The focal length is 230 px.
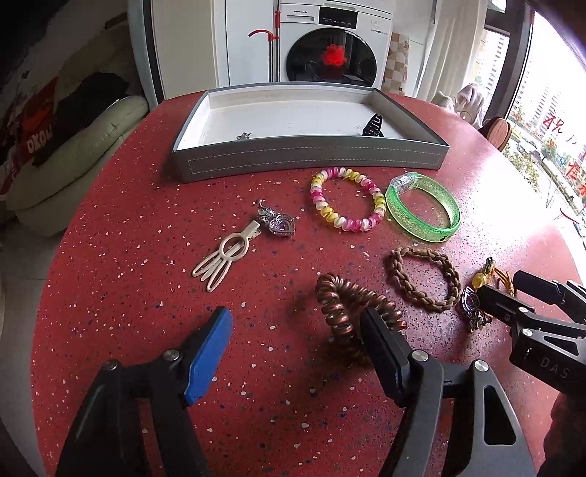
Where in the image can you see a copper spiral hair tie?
(348, 304)

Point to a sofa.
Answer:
(73,165)

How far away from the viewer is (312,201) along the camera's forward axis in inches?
6.80

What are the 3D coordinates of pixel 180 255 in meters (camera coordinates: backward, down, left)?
(-0.147, 0.004, 0.082)

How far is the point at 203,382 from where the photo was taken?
0.233 ft

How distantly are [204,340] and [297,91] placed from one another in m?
0.376

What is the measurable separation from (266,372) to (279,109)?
0.329m

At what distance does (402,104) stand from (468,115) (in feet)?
1.905

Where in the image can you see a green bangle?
(423, 209)

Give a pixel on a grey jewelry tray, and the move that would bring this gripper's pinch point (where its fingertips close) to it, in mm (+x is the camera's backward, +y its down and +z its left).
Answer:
(311, 161), offset (-68, -117, -15)

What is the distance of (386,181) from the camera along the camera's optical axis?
20.3cm

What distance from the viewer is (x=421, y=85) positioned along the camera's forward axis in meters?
0.874

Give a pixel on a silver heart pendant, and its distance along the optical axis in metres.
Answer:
(278, 220), 0.159 metres

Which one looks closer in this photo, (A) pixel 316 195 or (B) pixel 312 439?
(B) pixel 312 439

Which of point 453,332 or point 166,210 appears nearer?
point 453,332

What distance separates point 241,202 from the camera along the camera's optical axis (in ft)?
0.580

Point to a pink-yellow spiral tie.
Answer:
[346,200]

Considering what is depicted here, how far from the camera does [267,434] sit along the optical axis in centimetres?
8.8

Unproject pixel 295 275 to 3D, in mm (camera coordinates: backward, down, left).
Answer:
(-142, 15, 0)

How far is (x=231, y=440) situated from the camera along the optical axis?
0.276ft

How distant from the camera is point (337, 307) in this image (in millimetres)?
110

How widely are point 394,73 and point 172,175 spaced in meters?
1.430

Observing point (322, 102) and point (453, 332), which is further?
point (322, 102)
